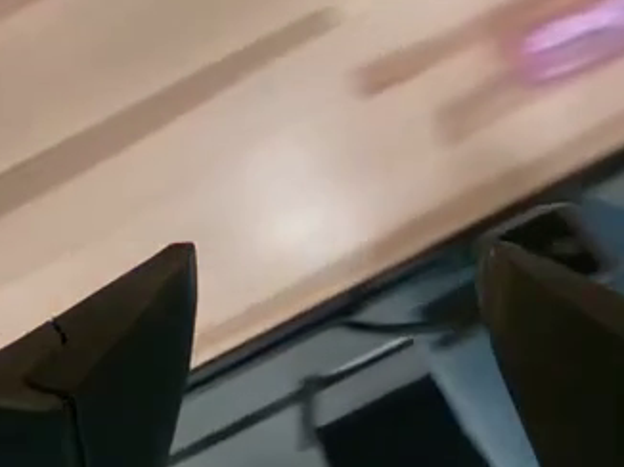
Question: Which vertical way does the arm shift, in its camera's picture, to aim straight at the pink bottle near (600, 20)?
Answer: up

Question: Give the horizontal offset in the image from the fingertips to the pink bottle near (600, 20). Give it in mm.
Answer: 110 mm right

Question: what depth is the pink bottle near (600, 20) at
Give it in mm.
Answer: 233 mm

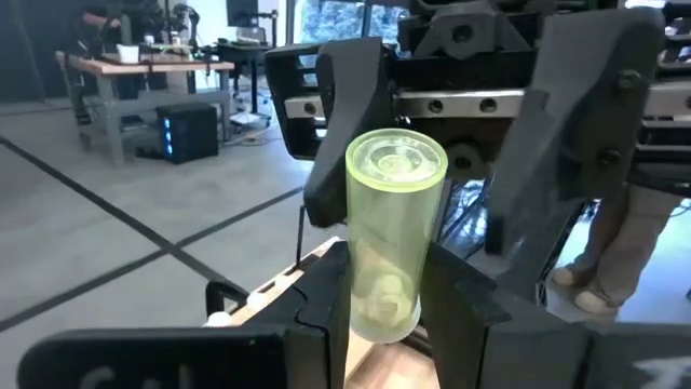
Question: Which vertical way does the arm shift, in its camera's picture, to aim straight at the translucent yellow-green medicine bottle?
Answer: up

Question: what depth is the translucent yellow-green medicine bottle at
Give it in mm.
Answer: 82 mm

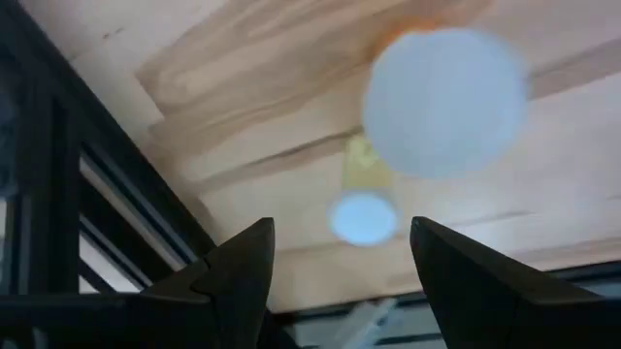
Question: what depth is the small yellow bottle near (364, 215) at
Give it in mm.
Answer: 122 mm

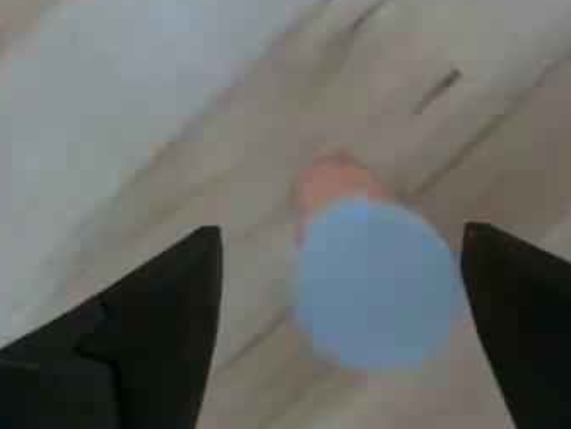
Question: what depth is the small pink bottle near (370, 270) at
Give it in mm.
Answer: 85 mm

